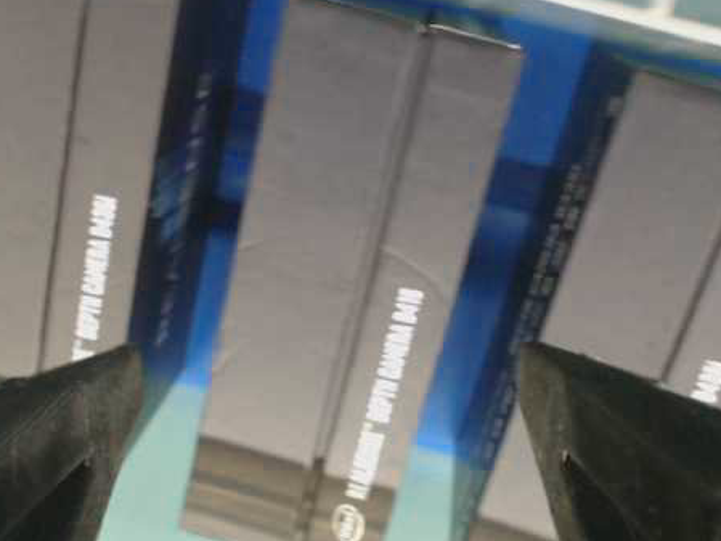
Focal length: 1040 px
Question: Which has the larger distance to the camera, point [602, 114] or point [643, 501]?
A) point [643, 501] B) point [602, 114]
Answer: B)

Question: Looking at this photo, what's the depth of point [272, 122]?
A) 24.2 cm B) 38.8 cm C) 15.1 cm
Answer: A)

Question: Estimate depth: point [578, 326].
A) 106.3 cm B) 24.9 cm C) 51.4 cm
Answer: B)

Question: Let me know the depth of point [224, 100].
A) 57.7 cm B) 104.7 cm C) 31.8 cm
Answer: C)

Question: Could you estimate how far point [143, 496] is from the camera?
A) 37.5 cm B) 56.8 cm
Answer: A)

